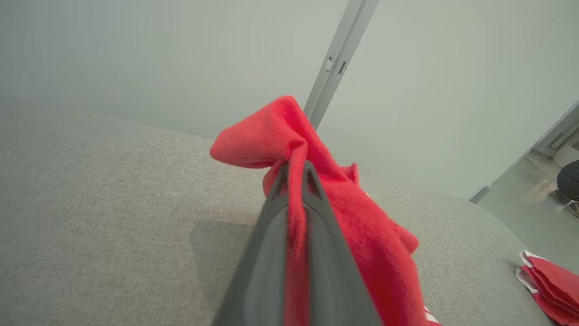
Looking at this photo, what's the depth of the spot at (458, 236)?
roughly 358mm
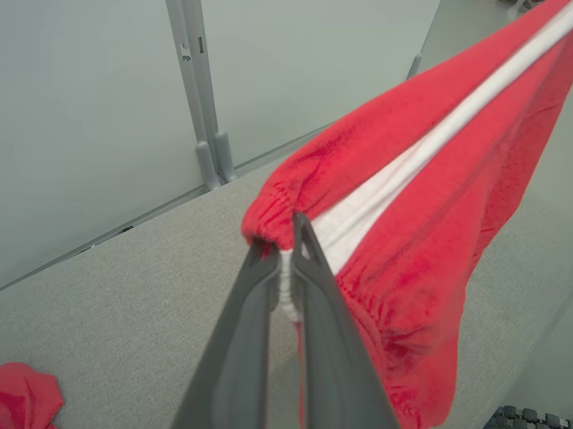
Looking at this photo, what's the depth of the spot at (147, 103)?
roughly 596mm
